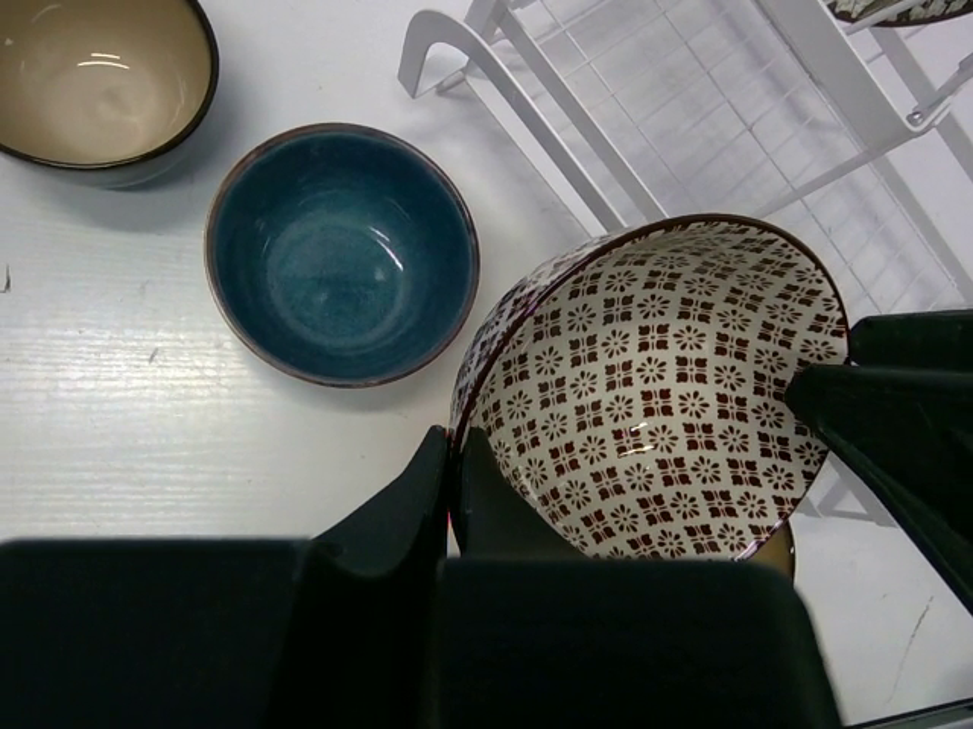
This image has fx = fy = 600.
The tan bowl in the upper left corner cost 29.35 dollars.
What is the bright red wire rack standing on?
The wire rack is white, not red, and it stands on a white surface.
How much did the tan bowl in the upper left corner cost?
29.35 dollars
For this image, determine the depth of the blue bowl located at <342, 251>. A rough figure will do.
Maybe 14 inches.
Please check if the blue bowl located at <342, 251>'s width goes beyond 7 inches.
no
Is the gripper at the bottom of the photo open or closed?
Closed on a bowl's rim
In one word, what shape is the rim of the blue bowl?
Round
